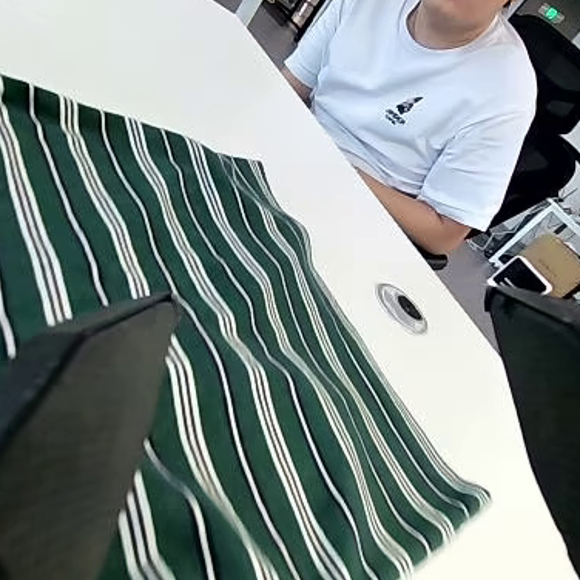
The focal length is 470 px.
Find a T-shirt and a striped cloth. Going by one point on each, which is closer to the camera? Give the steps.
T-shirt: pixel (431, 121), depth ≈ 83.1 cm
Striped cloth: pixel (25, 209), depth ≈ 21.2 cm
Comparison: 21.2 < 83.1
Closer to the camera: striped cloth
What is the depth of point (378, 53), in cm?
85.1
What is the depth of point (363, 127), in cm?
86.9
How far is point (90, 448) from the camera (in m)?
0.069
